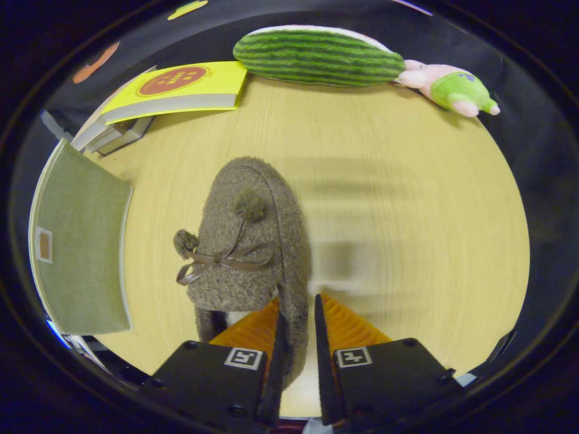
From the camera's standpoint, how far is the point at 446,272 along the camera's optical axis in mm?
162

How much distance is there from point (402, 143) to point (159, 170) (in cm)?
35.1

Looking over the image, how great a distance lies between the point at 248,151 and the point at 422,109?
0.33 m

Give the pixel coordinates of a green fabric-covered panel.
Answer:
[81,247]

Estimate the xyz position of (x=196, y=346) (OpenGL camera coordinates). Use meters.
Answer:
(-0.047, -0.072, -0.065)

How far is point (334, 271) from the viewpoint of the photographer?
0.574ft

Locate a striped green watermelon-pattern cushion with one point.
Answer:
(317,57)

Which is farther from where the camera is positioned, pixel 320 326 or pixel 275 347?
pixel 320 326

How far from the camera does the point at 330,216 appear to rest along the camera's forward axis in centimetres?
19.2

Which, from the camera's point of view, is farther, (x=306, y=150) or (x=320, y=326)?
(x=306, y=150)

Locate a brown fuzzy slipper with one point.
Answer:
(253, 241)

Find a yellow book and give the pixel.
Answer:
[178,87]

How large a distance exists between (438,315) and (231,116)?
0.42 meters

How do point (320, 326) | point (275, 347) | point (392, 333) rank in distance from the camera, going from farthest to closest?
point (392, 333)
point (320, 326)
point (275, 347)

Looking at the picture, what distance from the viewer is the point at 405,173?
0.20m

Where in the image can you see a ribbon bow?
[224,261]

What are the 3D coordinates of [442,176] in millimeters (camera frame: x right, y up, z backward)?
(209, 65, -198)

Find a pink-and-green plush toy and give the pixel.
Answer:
(449, 87)

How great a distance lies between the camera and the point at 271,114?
0.808 ft

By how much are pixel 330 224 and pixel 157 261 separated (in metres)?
0.21

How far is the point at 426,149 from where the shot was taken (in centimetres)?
21.3

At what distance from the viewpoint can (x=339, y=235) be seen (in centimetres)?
18.5

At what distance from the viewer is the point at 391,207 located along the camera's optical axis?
0.627 feet
